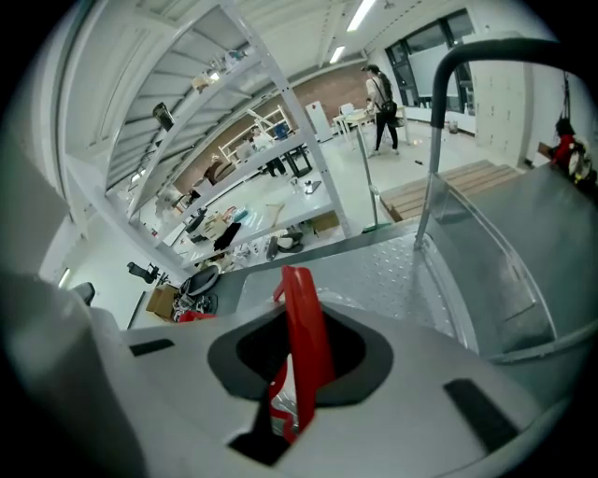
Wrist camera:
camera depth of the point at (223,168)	0.71m
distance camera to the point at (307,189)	1.06m
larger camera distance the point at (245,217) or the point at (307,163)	the point at (307,163)
